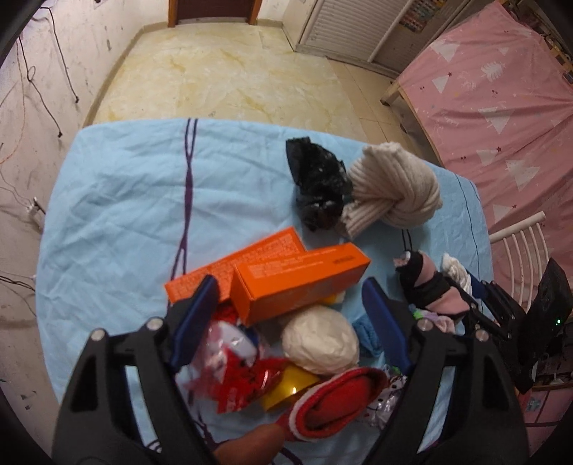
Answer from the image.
estimated depth of the orange box seen at (301, 283) (cm)	10.8
depth reading for the black plastic bag seen at (319, 182) (cm)	14.2
d(the knotted beige knit seen at (390, 186), the black plastic bag seen at (319, 182)) (cm)	5.3
Euclidean distance the cream ball seen at (319, 340) to the orange box seen at (301, 283) (cm)	3.3
far object the red sock seen at (340, 401) vs point (275, 246)	point (275, 246)
the cream ball seen at (319, 340) depth from viewpoint (cm)	10.4
larger camera distance the knotted beige knit seen at (390, 186) or the red-and-white wrapper seen at (236, 361)	knotted beige knit
more distant: point (247, 90) or point (467, 182)	point (247, 90)
